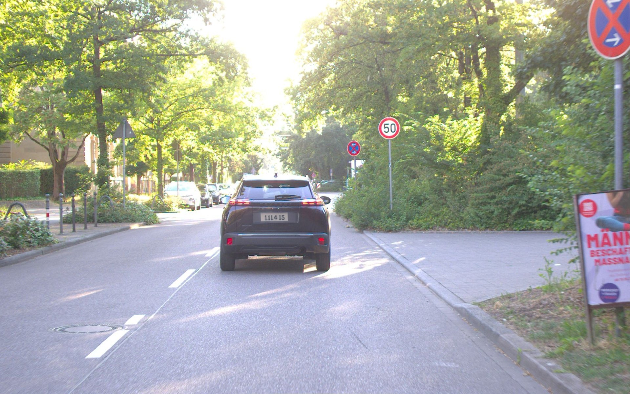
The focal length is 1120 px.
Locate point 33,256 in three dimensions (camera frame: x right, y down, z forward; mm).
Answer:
(-5302, 1190, 21345)

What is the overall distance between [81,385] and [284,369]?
1653 mm

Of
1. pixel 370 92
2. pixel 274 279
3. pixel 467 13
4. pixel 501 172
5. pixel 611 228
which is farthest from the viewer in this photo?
pixel 370 92

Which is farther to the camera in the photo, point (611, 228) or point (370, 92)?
point (370, 92)

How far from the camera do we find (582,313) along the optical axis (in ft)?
34.5

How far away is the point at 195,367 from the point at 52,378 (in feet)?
3.76

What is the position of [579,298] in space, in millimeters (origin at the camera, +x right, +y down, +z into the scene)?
(2767, 1084, 11647)

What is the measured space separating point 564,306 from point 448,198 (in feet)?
62.3

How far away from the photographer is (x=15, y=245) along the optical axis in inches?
795

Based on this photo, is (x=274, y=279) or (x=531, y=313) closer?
(x=531, y=313)

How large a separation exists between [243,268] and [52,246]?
24.5 ft

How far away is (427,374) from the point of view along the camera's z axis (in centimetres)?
888

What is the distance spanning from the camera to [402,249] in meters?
22.5

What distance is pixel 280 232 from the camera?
1698 centimetres

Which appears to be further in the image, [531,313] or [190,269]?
[190,269]

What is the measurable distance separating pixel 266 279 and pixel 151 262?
412 cm

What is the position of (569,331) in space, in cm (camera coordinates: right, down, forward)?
(225, 121, 989)

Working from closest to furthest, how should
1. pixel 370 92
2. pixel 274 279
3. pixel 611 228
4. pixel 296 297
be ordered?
pixel 611 228
pixel 296 297
pixel 274 279
pixel 370 92

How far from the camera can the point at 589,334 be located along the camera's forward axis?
939cm

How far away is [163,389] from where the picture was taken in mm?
8239

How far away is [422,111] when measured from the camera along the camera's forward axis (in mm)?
37171

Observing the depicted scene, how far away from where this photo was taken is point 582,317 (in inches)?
416

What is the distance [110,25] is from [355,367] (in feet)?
94.7
